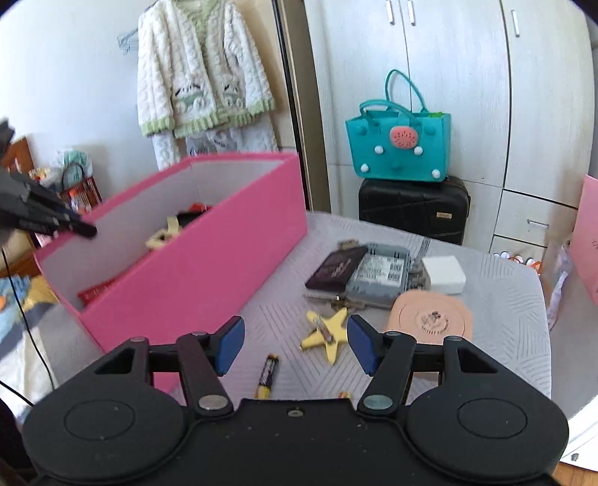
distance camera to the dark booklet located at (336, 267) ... 28.4 centimetres
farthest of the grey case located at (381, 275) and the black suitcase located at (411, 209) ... The black suitcase
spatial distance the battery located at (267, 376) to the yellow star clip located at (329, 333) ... 6.2 centimetres
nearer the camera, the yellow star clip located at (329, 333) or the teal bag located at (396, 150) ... The yellow star clip
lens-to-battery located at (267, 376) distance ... 20.6 centimetres
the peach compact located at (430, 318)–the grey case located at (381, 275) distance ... 8.3 centimetres
